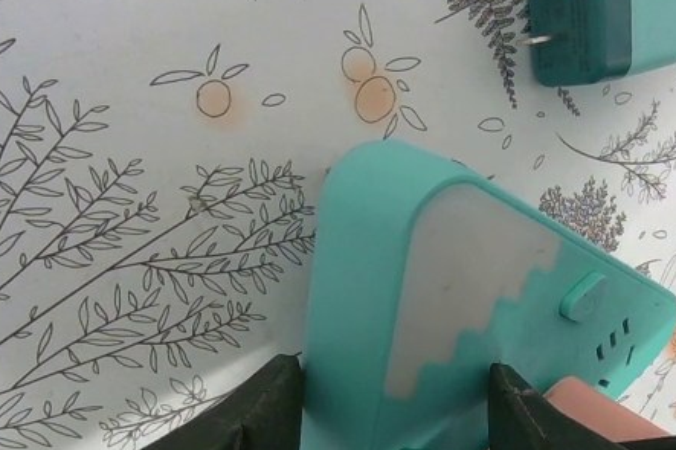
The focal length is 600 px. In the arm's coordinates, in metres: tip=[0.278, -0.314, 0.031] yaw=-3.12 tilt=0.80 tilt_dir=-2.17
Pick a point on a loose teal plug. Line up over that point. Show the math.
Loose teal plug: at (608, 0)
Where the gripper would land: (391, 372)
Offset right in the image ≈ 0.067 m
Offset up in the image ≈ 0.093 m
Image right, in the arm's axes = (cos(yaw), sin(yaw)) = (cos(-3.12), sin(-3.12)) = (-1.000, -0.022)
Image up, in the arm's axes = (-sin(yaw), cos(yaw)) = (0.022, -1.000)
Move = offset right · image right + offset up · image up = 0.067 · (-1.000, -0.022) + 0.093 · (0.022, -1.000) = (-0.065, -0.094) m
Target = tip + move = (0.278, -0.314) + (-0.065, -0.094) = (0.213, -0.408) m
Distance to move = √((-0.065)² + (-0.094)²) = 0.114 m
Lined up already (within 0.02 m)? 0.114 ≥ 0.02, so no
